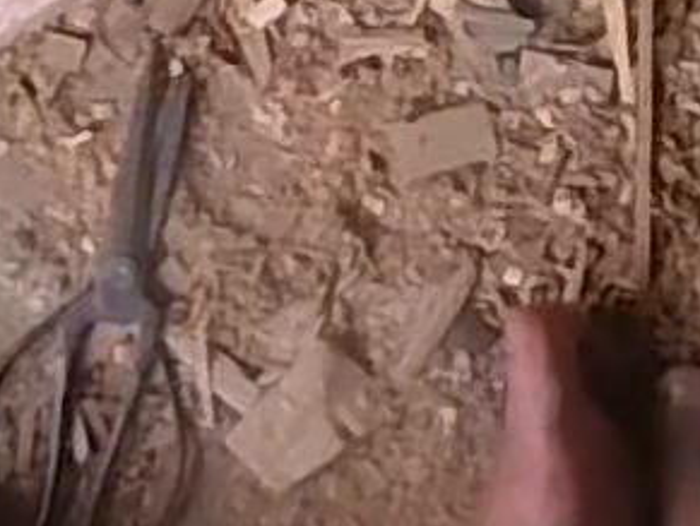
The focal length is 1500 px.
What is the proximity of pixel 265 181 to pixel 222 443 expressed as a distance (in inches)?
4.23

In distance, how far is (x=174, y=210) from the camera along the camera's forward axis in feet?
2.01

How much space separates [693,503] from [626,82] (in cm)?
16.1

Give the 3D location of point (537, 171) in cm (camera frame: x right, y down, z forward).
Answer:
(7.3, -3.6, 58.8)

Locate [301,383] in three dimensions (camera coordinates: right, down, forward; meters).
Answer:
(-0.019, 0.048, 0.607)

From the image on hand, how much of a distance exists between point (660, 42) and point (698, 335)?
114mm

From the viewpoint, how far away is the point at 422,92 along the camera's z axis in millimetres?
601

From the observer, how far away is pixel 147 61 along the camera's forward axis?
611 mm

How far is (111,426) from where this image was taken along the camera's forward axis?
24.24 inches

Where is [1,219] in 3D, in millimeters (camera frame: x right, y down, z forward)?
(-144, -18, 618)

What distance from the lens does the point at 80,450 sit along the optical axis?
0.62 metres

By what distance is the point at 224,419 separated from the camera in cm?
61.4

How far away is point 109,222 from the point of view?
0.61 m

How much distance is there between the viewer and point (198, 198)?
615mm

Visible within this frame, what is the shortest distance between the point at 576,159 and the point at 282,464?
0.550ft

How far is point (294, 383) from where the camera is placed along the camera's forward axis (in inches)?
23.92

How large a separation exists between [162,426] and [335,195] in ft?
0.39

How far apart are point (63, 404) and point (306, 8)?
18.9cm
